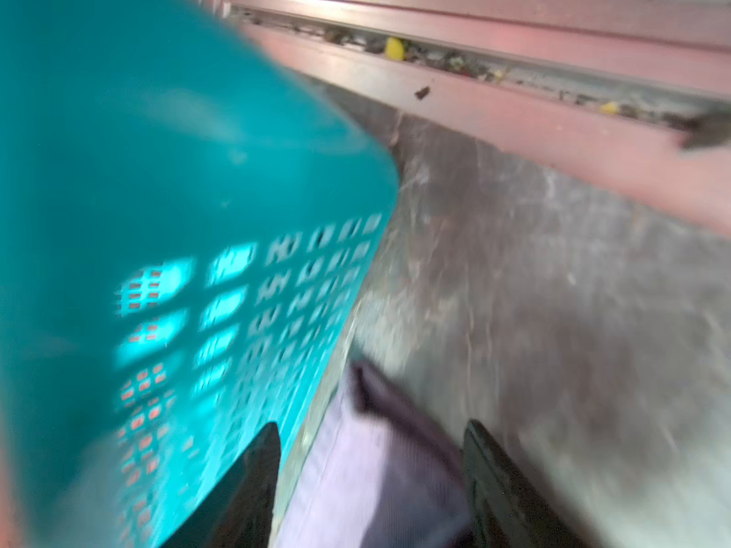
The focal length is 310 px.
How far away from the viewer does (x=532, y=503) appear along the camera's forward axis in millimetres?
65

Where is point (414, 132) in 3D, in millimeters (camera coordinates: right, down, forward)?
(18, -50, 115)

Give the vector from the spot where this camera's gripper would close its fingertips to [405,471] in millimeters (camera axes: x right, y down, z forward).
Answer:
(19, 35, 45)

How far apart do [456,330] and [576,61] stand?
93 mm

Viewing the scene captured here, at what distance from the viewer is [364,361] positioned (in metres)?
0.149

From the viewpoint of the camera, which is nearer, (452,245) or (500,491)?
(500,491)

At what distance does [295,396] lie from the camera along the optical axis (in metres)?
0.147

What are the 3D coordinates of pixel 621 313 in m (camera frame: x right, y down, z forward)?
(0.067, 0.010, 0.081)

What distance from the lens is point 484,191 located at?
0.329 feet

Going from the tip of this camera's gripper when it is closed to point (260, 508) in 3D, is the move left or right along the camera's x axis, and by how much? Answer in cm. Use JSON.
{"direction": "left", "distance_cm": 2.7}

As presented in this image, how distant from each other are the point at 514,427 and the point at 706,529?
0.045 m

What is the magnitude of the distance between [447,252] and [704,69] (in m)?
0.082

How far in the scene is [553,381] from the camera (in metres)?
0.094

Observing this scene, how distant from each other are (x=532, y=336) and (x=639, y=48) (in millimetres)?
87

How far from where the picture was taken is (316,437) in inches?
7.26

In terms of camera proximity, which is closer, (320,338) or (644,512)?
(644,512)

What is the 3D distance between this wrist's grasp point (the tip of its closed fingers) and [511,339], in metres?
0.056

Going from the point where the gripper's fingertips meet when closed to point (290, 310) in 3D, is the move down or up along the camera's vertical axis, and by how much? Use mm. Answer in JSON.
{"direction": "up", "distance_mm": 37}

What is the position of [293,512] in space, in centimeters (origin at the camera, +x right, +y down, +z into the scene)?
(-4.9, 15.2, 21.5)

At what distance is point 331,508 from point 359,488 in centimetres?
3.6

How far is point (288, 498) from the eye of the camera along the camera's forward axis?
21.6 cm

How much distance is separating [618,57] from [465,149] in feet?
0.168

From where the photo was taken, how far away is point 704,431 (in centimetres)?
7.4

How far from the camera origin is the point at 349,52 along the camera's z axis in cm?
15.8
